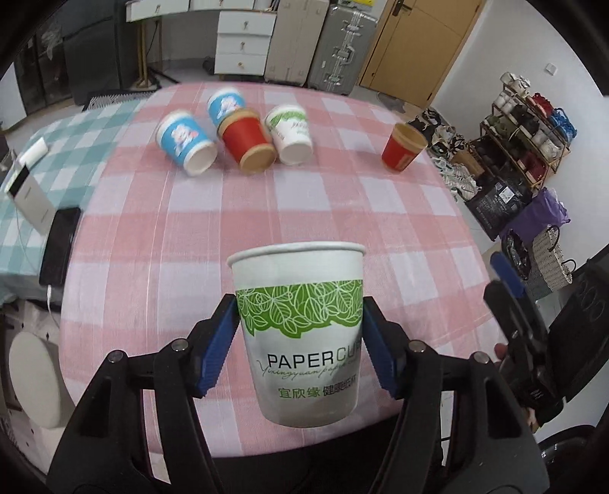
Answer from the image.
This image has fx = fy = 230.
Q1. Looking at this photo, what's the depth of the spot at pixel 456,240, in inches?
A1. approximately 14.9 in

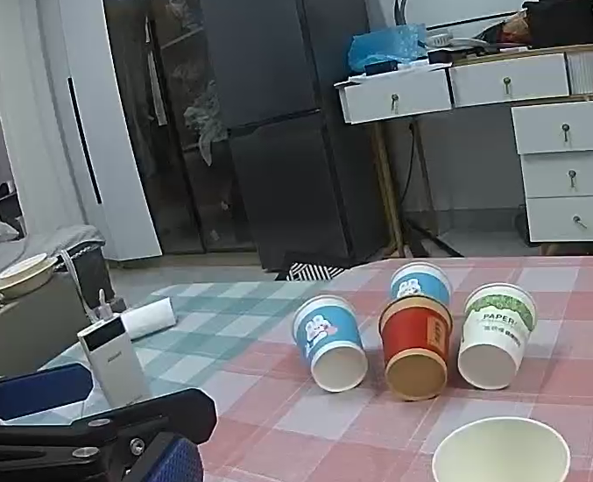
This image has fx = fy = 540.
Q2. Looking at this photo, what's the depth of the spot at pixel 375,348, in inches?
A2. approximately 22.9 in

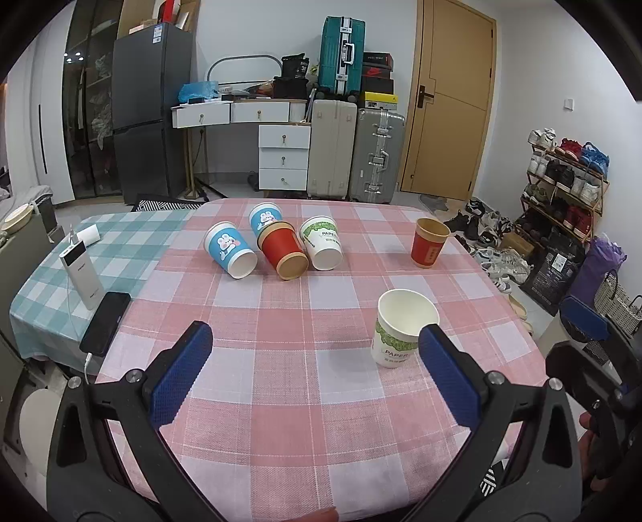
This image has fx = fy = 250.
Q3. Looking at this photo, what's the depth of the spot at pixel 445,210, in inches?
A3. approximately 82.4 in

